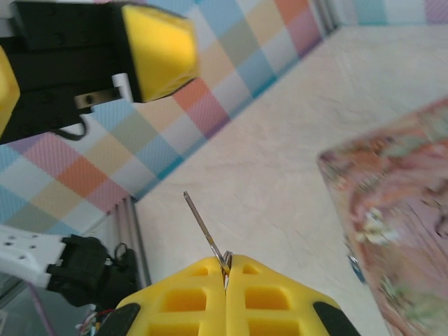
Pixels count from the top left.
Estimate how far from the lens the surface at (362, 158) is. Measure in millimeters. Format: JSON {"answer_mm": 300}
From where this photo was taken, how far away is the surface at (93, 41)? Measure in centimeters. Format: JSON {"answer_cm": 17}
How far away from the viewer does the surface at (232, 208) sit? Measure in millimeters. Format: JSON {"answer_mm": 496}
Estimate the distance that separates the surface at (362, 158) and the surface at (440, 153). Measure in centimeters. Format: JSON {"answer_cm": 7}
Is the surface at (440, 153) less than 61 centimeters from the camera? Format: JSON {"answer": true}
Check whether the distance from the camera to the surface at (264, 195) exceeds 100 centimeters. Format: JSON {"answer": false}
